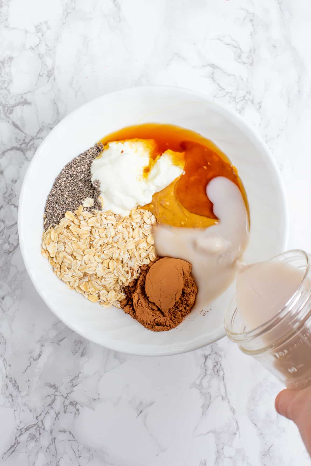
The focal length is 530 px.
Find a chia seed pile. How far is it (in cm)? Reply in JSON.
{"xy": [72, 188], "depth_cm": 43.1}
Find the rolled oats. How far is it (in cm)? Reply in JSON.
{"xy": [99, 251], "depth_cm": 42.5}
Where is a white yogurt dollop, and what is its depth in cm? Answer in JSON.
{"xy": [131, 174], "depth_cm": 42.6}
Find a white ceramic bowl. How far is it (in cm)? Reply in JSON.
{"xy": [111, 121], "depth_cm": 43.3}
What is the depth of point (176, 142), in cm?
44.5
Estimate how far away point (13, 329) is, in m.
0.455
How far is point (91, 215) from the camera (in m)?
0.429
